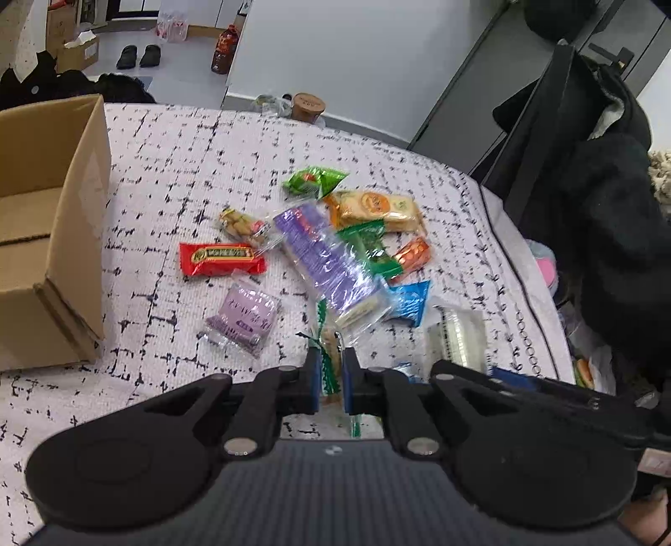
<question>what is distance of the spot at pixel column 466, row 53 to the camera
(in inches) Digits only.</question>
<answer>40.4</answer>
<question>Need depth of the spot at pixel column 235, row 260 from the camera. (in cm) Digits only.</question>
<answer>23.5</answer>
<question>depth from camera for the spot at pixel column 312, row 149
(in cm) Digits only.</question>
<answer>37.1</answer>
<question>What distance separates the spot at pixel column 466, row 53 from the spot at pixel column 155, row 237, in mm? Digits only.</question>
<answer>1465</answer>
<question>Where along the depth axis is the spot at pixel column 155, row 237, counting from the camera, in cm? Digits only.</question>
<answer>23.6</answer>
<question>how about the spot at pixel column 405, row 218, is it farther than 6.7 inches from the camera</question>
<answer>Yes.</answer>
